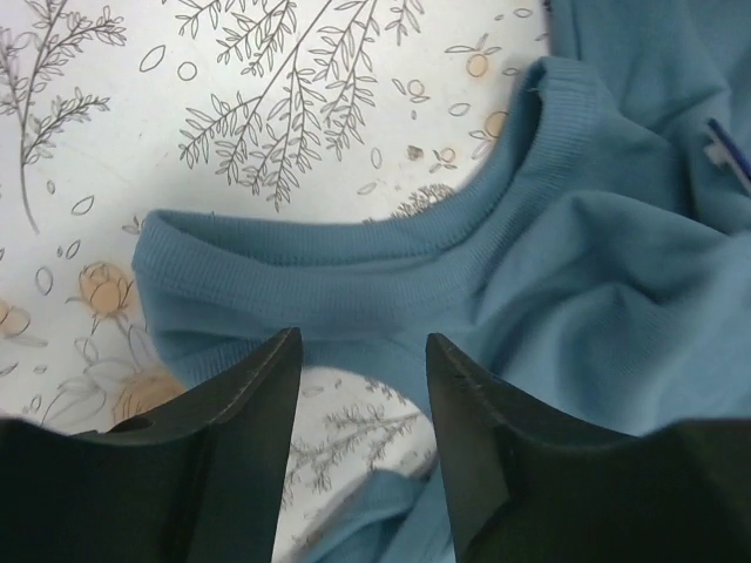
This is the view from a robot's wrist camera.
Input: Say the garment at <584, 269> is blown rightward. Does it drift toward the middle or the edge of the image?
Output: the edge
Input: Should a rope on the garment at <584, 269> be pulled rightwards to centre it in the frame?
Output: no
